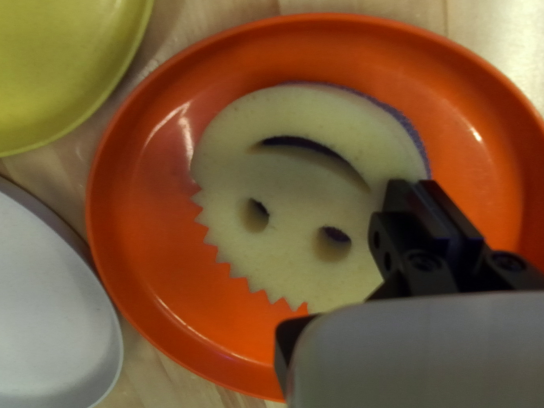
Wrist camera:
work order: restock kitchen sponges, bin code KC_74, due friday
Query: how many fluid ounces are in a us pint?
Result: 16 fluid ounces
Query: Find the distance between the sponge at [306, 171] and the camera. Give it in cm.
Result: 16.3
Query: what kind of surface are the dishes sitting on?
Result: a light wooden surface
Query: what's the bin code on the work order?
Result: KC_74
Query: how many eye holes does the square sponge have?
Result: two, but the sponge is round, not square
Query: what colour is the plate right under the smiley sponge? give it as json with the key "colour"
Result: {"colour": "orange"}
